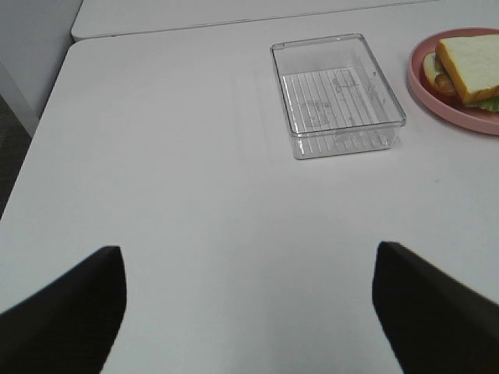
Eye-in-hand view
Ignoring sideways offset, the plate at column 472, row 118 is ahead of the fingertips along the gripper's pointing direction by 35 centimetres.
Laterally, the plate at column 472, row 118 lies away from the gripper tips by 27 centimetres right.
